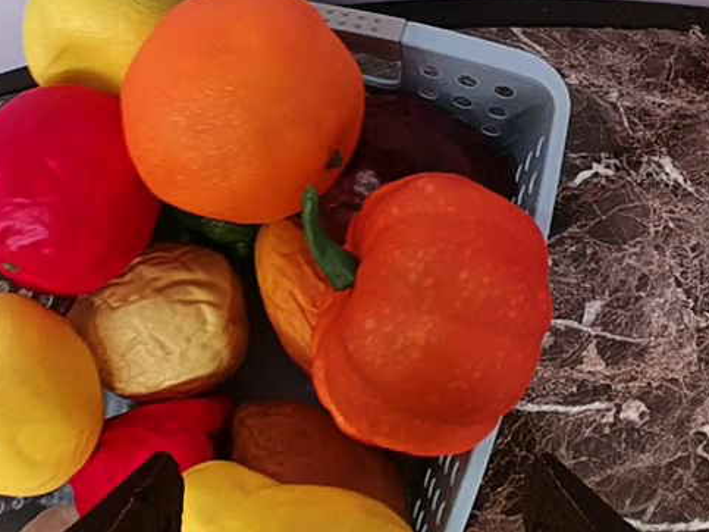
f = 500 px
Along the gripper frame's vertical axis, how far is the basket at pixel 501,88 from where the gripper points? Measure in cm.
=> The TCP, moving up or down in the end effector's frame to center on the basket at pixel 501,88, needs to go 5.7 centimetres up.
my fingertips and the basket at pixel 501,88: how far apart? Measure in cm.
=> The Euclidean distance from the gripper fingertips to the basket at pixel 501,88 is 14.7 centimetres.
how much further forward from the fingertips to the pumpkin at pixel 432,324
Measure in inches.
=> Depth-wise, along the approach, the pumpkin at pixel 432,324 lies in front of the fingers by 1.1 inches.
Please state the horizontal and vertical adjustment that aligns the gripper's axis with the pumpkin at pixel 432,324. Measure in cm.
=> The in-plane displacement from the gripper axis to the pumpkin at pixel 432,324 amounts to 1.7 centimetres right and 2.2 centimetres up.
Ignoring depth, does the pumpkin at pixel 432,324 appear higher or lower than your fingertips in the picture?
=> The pumpkin at pixel 432,324 is higher in the picture.
